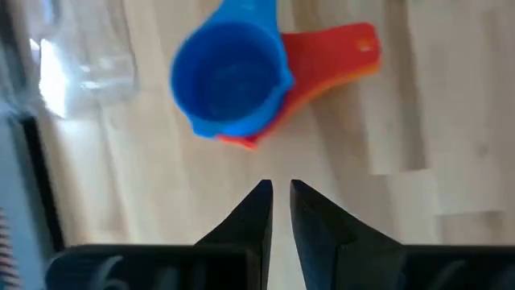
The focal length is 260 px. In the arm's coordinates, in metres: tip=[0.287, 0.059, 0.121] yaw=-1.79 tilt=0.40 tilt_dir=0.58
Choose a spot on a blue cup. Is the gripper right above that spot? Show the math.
Blue cup: pixel (232, 84)
Going straight down, the gripper lands at: (313, 158)
Gap right in the image ≈ -0.055 m
Gap up in the image ≈ 0.059 m
Image right, in the arm's axes = (cos(yaw), sin(yaw)) = (cos(-1.79), sin(-1.79)) = (-0.217, -0.976)
Image up, in the arm's axes = (-sin(yaw), cos(yaw)) = (0.976, -0.217)
Move = gap right × image right + gap up × image up = -0.055 × (-0.217, -0.976) + 0.059 × (0.976, -0.217) = (0.070, 0.041) m
Target = tip + move = (0.287, 0.059) + (0.070, 0.041) = (0.357, 0.100) m
Length of the move = √(0.070² + 0.041²) = 0.081 m
Lined up (within 0.02 m)? 0.081 ≥ 0.02, so no
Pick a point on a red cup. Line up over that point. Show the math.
Red cup: pixel (338, 50)
Going straight down, the gripper lands at: (313, 158)
Gap right in the image ≈ 0.020 m
Gap up in the image ≈ 0.079 m
Image right, in the arm's axes = (cos(yaw), sin(yaw)) = (cos(-1.79), sin(-1.79)) = (-0.217, -0.976)
Image up, in the arm's axes = (-sin(yaw), cos(yaw)) = (0.976, -0.217)
Move = gap right × image right + gap up × image up = 0.020 × (-0.217, -0.976) + 0.079 × (0.976, -0.217) = (0.073, -0.037) m
Target = tip + move = (0.287, 0.059) + (0.073, -0.037) = (0.360, 0.022) m
Length of the move = √(0.073² + (-0.037)²) = 0.082 m
Lined up before moving (within 0.02 m)? 0.082 ≥ 0.02, so no
